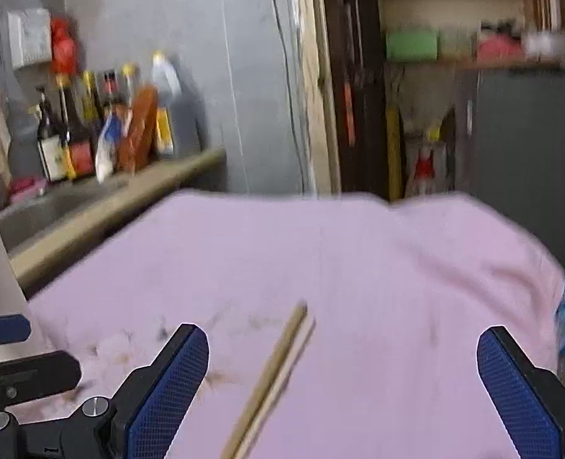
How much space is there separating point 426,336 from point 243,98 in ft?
2.308

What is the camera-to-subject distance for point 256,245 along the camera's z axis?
0.399 m

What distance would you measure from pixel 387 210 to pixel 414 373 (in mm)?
224

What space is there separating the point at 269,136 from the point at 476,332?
2.229ft

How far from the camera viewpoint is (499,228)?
31.4 cm

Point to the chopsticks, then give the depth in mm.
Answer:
(249, 425), 202 mm

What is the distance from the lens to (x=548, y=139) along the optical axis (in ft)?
2.880

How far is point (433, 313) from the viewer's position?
25.7 cm

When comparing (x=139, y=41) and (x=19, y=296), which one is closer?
(x=19, y=296)

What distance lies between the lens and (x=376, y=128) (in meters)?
1.459

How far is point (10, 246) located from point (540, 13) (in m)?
2.194

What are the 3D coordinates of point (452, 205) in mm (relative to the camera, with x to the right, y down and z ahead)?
(177, -25, 372)

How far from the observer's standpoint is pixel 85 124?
2.756 feet

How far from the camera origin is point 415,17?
5.493 ft

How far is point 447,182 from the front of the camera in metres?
1.624

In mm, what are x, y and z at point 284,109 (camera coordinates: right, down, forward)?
(-1, -255, 789)

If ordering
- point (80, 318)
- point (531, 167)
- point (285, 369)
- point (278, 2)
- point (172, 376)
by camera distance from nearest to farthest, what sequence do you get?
1. point (172, 376)
2. point (285, 369)
3. point (80, 318)
4. point (278, 2)
5. point (531, 167)

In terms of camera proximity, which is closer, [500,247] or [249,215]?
[500,247]
